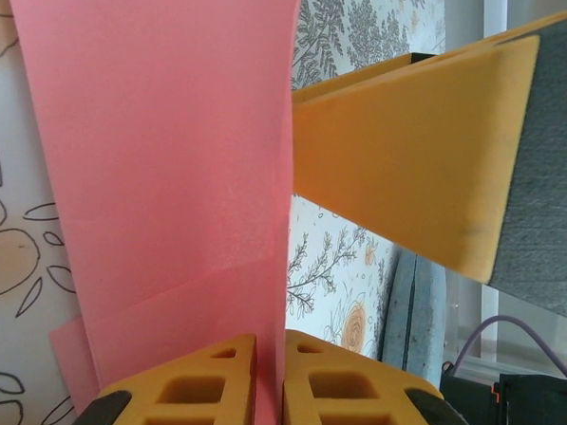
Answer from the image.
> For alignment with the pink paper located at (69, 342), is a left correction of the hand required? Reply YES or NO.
YES
